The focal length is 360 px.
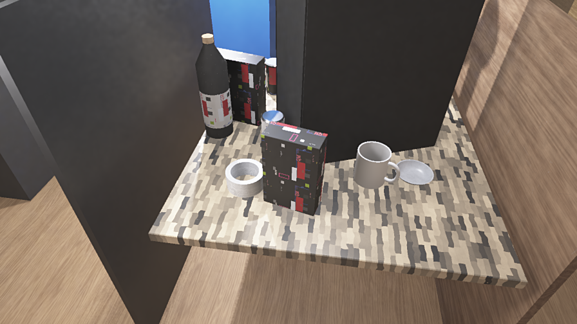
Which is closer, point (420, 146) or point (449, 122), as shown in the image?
point (420, 146)

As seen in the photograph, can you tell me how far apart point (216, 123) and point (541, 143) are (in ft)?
2.777

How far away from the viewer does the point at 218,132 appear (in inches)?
44.29

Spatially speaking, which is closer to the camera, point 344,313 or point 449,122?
point 449,122

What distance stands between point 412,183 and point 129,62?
2.658 feet

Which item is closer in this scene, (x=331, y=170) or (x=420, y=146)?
(x=331, y=170)

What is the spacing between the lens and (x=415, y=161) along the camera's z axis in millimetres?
1039

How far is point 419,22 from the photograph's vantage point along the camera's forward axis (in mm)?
845

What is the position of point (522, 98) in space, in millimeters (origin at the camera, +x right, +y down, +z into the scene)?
(605, -166, 939)

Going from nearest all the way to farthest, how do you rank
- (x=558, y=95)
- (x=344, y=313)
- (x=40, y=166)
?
(x=558, y=95) < (x=344, y=313) < (x=40, y=166)

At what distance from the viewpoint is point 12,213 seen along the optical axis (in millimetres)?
1699

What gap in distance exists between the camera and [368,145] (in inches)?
38.95

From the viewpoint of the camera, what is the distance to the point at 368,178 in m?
0.957

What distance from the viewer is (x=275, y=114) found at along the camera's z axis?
1.029m

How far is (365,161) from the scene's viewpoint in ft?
3.055

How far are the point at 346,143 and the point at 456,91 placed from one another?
68.6cm

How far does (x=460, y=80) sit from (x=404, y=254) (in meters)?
0.892

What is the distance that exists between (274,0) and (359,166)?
146.8 cm

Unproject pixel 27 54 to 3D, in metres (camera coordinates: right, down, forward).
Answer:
(-0.454, -0.186, 0.632)

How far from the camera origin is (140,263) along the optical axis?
112.0 centimetres

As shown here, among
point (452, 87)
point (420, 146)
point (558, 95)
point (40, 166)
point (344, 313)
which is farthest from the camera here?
point (40, 166)

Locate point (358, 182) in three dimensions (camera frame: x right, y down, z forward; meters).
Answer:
(0.190, 0.057, 0.988)

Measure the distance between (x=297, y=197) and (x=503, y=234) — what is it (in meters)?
0.500
